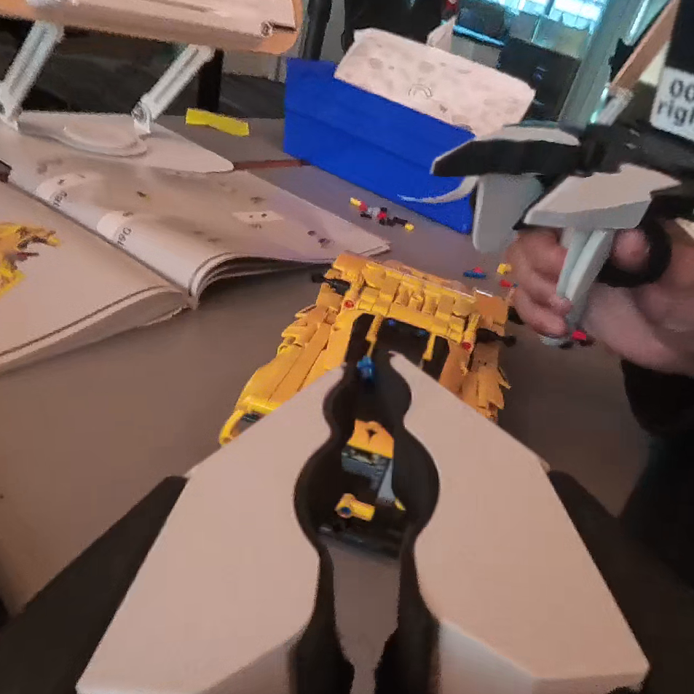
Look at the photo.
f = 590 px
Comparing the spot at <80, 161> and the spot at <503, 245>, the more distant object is the spot at <80, 161>.
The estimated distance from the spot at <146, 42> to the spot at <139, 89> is 91.8 cm.
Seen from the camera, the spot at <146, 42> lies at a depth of 436.9 cm.
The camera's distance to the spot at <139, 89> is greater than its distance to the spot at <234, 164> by 299.7 cm.
